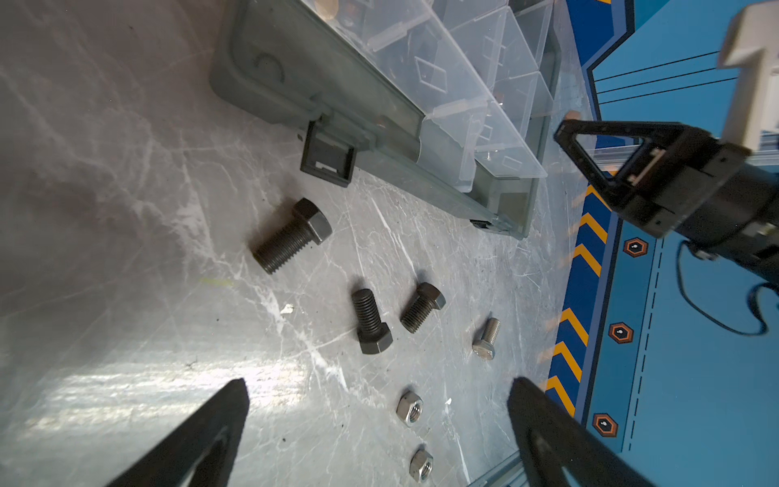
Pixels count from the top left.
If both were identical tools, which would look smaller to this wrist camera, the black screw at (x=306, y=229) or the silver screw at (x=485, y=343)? the silver screw
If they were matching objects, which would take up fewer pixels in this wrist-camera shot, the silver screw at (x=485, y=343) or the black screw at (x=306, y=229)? the silver screw
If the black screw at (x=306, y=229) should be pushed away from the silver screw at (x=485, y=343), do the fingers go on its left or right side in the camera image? right
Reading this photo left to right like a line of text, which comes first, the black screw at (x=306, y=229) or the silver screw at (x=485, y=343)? the black screw
